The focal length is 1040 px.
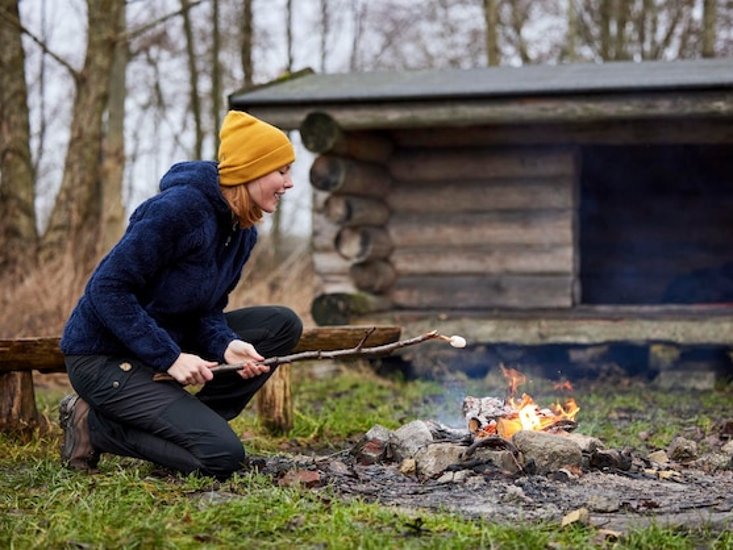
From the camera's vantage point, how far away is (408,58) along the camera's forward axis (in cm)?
2653

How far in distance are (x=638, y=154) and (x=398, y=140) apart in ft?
10.2

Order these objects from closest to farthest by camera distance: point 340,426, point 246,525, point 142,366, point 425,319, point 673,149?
point 246,525
point 142,366
point 340,426
point 425,319
point 673,149

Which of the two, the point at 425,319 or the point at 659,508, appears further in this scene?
the point at 425,319

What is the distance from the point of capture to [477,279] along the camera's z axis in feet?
31.0

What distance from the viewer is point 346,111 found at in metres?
8.56

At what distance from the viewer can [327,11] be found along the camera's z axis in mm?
25124

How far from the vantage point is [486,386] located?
28.8 feet

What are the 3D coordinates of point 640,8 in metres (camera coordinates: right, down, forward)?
(5.76, -5.60, 21.72)

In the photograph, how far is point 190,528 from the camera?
3.63 meters

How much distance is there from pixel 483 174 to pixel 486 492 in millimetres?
5443

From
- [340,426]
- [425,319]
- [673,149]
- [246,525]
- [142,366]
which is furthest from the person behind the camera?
[673,149]

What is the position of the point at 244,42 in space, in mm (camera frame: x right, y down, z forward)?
(-2118, -4020, 17967)

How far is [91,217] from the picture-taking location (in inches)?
435

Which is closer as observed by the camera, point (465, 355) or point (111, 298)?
point (111, 298)

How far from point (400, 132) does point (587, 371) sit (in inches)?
108

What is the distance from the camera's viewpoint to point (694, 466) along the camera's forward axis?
503 centimetres

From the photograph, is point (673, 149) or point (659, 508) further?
point (673, 149)

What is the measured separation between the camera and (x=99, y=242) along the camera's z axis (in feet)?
33.9

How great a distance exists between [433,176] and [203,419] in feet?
17.8

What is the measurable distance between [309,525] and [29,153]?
9.45m

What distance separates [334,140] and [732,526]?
5.38m

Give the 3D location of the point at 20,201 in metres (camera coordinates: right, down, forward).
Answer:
(-3.85, -0.81, 11.58)
